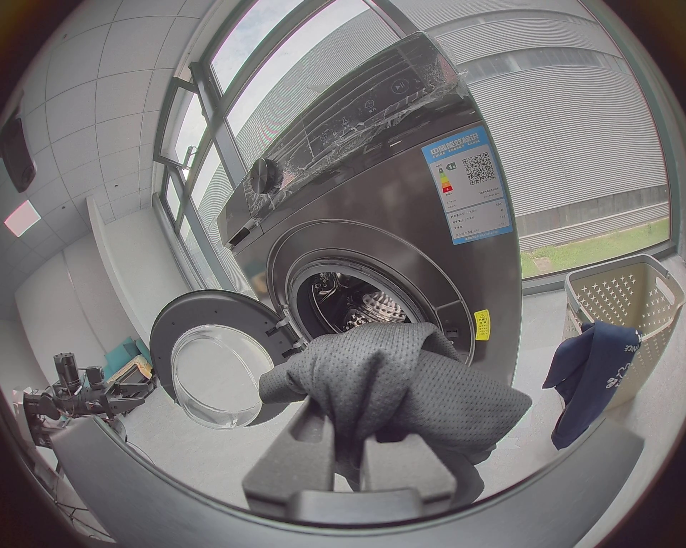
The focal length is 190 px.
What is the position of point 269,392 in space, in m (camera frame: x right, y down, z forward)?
(-0.041, 0.067, 0.088)

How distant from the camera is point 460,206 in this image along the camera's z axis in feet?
0.55

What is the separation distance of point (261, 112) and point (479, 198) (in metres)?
1.57

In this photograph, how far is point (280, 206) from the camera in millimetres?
291

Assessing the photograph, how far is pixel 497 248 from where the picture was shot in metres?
0.16

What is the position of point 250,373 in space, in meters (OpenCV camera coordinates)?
(-0.221, 0.238, 0.380)

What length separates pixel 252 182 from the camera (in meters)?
0.28

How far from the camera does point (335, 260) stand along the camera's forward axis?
0.30 metres

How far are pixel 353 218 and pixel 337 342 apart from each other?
0.19 meters

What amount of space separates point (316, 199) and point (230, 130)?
1771 millimetres

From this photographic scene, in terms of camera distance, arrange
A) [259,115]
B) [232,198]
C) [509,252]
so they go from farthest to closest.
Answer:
1. [259,115]
2. [232,198]
3. [509,252]

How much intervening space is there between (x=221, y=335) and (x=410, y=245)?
469 mm

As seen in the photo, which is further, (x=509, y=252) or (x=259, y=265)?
(x=259, y=265)

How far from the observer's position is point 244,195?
330mm

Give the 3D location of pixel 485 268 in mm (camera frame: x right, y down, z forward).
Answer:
(162, -5, 181)

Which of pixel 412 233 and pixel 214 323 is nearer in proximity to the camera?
pixel 412 233

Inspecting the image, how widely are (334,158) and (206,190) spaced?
7.841 ft

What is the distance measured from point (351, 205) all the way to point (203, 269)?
3660 mm

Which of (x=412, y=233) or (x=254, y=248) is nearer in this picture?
(x=412, y=233)

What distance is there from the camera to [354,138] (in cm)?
17.7

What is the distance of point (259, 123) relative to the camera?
3.479ft

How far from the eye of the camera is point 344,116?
0.17 m

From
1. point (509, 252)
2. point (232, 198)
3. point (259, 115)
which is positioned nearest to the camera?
point (509, 252)
